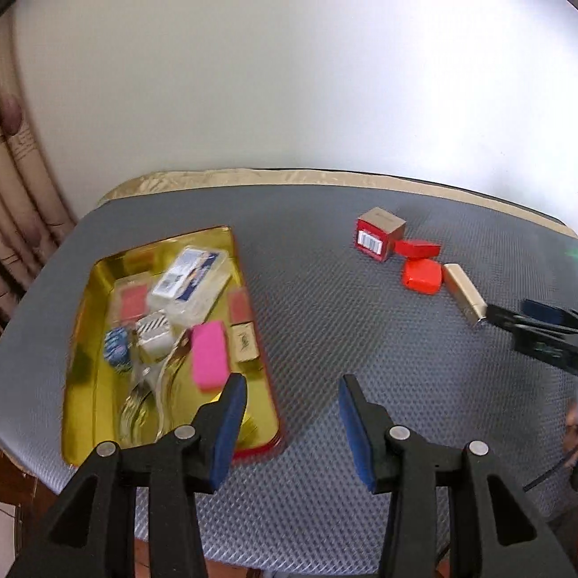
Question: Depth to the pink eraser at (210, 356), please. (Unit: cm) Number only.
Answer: 22.1

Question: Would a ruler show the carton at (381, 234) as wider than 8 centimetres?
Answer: No

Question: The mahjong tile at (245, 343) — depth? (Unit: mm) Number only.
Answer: 223

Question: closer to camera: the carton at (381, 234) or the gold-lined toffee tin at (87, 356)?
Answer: gold-lined toffee tin

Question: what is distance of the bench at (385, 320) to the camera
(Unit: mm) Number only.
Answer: 258

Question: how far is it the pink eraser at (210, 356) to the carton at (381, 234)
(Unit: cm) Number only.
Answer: 21.6

